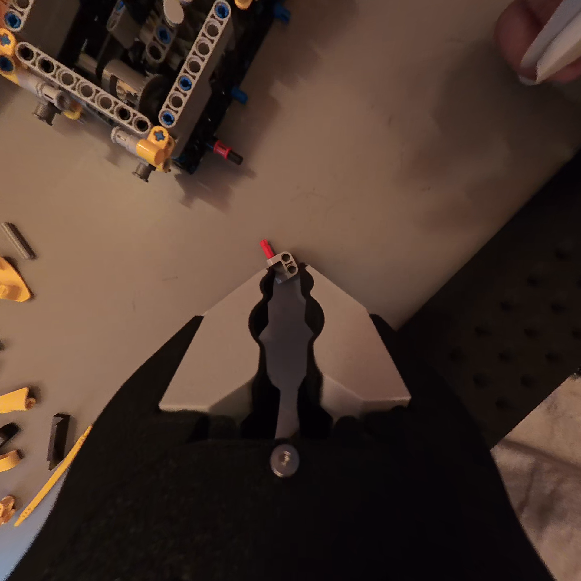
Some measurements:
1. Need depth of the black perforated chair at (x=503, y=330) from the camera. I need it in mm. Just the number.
148
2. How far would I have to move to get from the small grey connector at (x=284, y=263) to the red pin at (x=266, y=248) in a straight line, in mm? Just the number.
14
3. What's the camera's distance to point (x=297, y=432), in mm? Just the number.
167
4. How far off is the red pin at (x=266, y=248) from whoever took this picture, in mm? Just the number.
149
